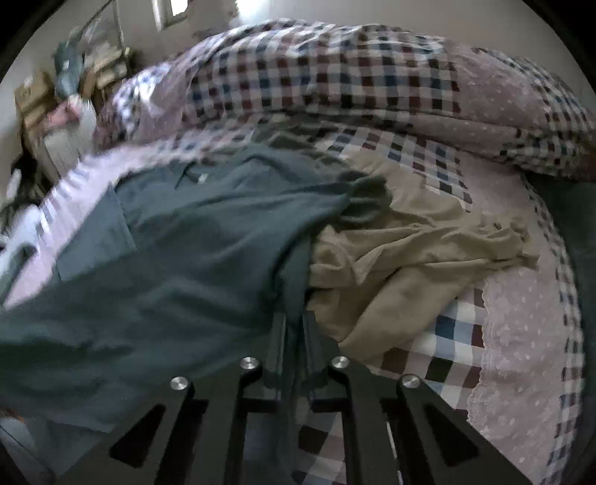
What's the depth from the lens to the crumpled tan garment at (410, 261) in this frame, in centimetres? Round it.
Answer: 21 cm
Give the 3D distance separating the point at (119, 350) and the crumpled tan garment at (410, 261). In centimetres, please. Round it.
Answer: 29 cm
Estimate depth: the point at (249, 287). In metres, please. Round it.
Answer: 0.14 m
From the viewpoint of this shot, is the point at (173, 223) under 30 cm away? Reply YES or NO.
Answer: YES
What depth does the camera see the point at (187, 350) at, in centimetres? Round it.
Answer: 14 cm
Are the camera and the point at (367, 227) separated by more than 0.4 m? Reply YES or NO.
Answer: NO
